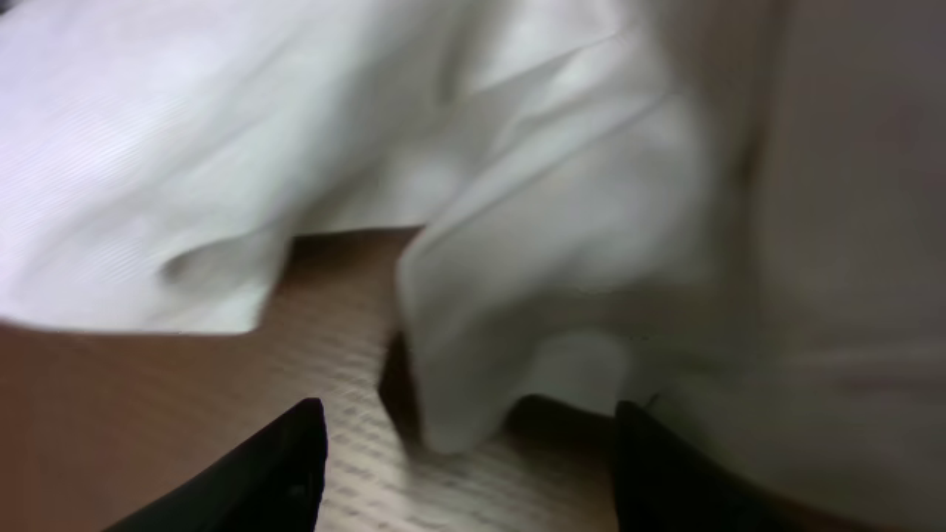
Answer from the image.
Question: The white cloth at x=543, y=126 closer than 3 centimetres to the fingertips?
Answer: no

